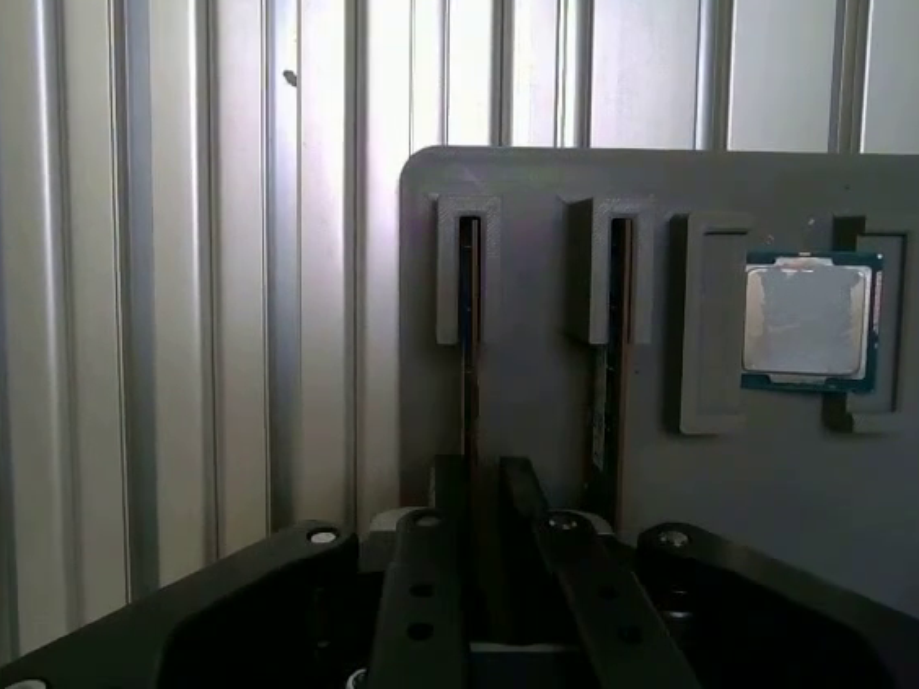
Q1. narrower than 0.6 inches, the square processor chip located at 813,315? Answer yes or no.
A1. no

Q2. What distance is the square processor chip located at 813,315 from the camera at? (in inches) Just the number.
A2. 6.6

